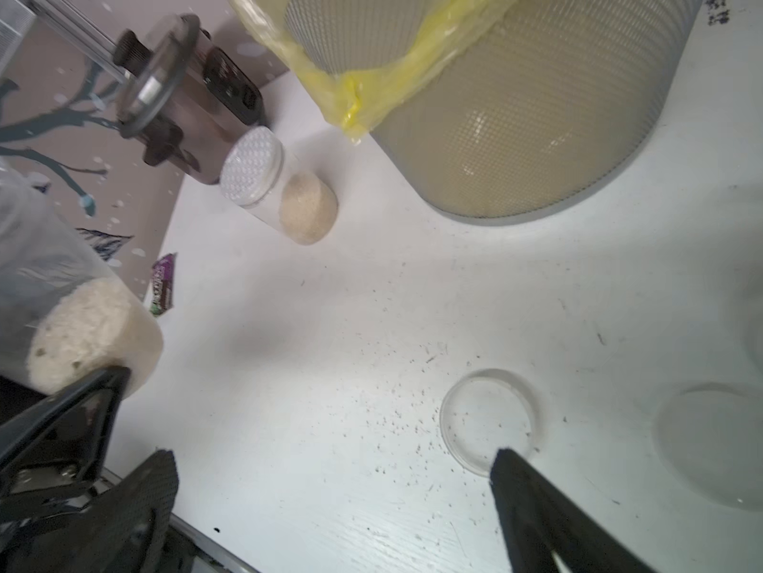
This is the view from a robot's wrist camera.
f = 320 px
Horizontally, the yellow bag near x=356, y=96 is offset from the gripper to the right.
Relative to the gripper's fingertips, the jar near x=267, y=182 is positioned 71 mm left, 26 mm up and 278 mm forward.
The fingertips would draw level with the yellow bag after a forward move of 143 mm.
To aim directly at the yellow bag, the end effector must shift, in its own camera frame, up.
